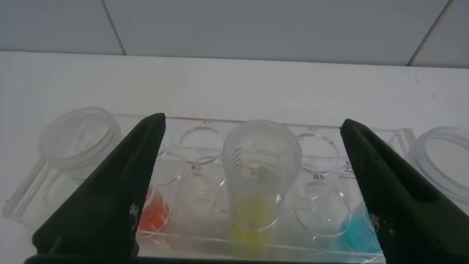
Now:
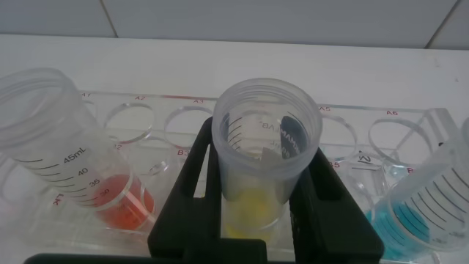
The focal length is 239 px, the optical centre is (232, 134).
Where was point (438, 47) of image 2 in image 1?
[420, 64]
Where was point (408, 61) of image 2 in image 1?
[391, 78]
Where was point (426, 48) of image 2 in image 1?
[408, 65]
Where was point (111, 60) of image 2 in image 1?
[121, 77]
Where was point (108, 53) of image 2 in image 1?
[118, 70]
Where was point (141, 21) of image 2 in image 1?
[148, 41]
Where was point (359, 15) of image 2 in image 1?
[347, 36]
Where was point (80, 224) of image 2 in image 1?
hidden
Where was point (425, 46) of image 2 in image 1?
[407, 63]
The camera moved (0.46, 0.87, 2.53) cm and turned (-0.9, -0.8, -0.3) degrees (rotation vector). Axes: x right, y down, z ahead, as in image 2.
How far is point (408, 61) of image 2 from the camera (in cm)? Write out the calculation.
Match in image 1: (391, 78)
Lens distortion: small
With the camera's turn undone = (391, 78) rotated by (0.9, 0.8, 0.3) degrees = (397, 74)
Shift in y = 74 − 61 = 13 px
Pixels from centre = 74 − 134 = -60 px
Depth = (focal length × move down − pixels from centre × move ahead) ÷ shift = (239 × 0.87 − (-60) × 2.53) ÷ 13 = (207.93 − (-151.8)) ÷ 13 = 359.73 ÷ 13 = 27.7 cm
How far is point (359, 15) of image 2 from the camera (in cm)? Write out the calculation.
Match in image 1: (347, 36)
Lens distortion: small
With the camera's turn undone = (347, 36) rotated by (0.9, 0.8, 0.3) degrees = (352, 32)
Shift in y = 32 − 15 = 17 px
Pixels from centre = 32 − 134 = -102 px
Depth = (focal length × move down − pixels from centre × move ahead) ÷ shift = (239 × 0.87 − (-102) × 2.53) ÷ 17 = (207.93 − (-258.06)) ÷ 17 = 465.99 ÷ 17 = 27.4 cm
